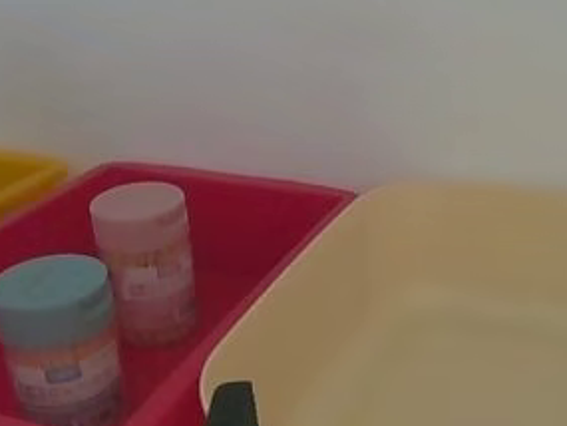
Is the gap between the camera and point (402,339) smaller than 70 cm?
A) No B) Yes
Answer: B
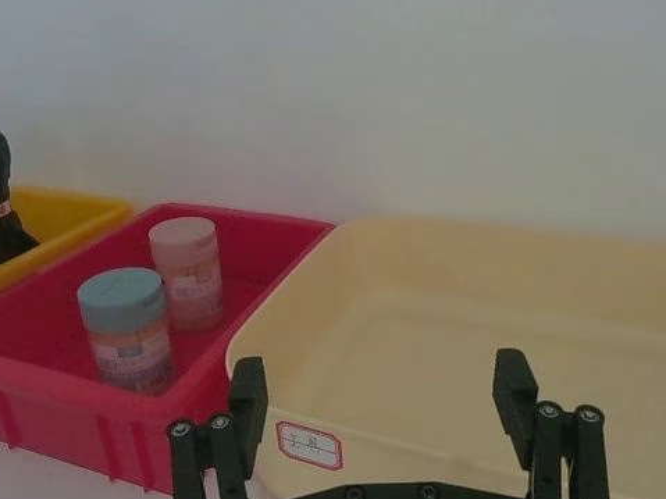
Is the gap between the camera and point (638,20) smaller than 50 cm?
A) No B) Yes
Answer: B
